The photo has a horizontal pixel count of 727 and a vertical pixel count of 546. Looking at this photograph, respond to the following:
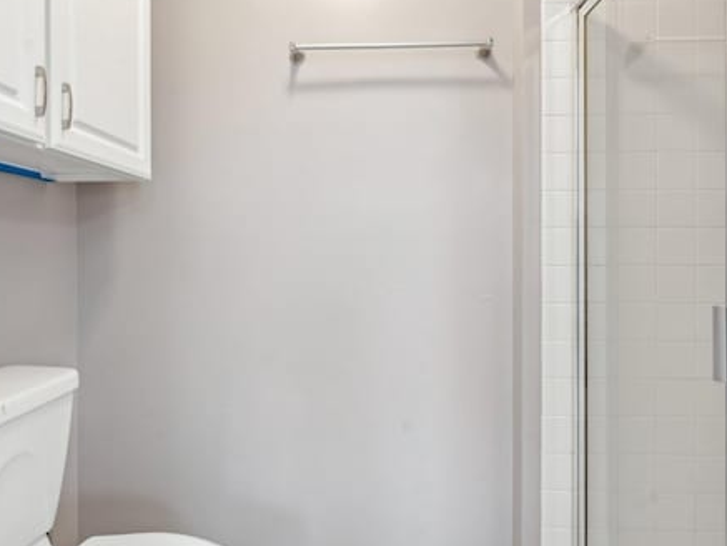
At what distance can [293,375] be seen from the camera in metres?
1.84

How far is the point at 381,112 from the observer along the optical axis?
1795 mm

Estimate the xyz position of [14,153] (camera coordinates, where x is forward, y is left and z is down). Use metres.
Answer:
(1.24, 0.74, -0.25)

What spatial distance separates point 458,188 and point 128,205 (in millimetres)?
1022

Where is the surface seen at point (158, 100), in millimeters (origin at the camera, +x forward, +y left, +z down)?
(1831, 639, -539)

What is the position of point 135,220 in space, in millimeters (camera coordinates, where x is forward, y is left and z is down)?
(1844, 712, -165)

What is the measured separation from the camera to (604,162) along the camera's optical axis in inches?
57.2

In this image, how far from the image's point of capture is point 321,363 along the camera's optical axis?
1842 millimetres

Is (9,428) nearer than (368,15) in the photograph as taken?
Yes

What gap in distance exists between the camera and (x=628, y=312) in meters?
1.34

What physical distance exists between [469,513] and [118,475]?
1094mm

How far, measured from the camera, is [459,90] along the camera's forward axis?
1.78 m

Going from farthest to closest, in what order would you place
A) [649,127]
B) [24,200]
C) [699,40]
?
1. [24,200]
2. [649,127]
3. [699,40]

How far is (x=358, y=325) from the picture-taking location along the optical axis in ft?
6.01

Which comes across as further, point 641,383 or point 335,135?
point 335,135

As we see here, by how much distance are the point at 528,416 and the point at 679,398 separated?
1.94 feet

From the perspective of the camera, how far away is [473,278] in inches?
71.3

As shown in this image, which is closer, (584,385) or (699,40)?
(699,40)

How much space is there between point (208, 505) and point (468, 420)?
2.77ft

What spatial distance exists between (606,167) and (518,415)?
0.75m

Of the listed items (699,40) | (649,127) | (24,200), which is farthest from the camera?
(24,200)

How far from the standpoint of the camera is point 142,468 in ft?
6.16

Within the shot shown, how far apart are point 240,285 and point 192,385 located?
346 mm
